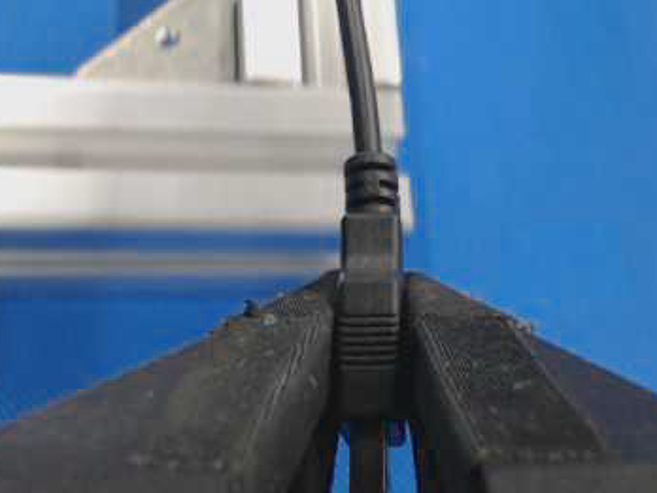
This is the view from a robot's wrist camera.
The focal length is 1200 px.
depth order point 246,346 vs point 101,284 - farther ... Point 101,284
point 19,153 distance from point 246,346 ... 11.3 centimetres
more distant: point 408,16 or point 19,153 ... Point 408,16
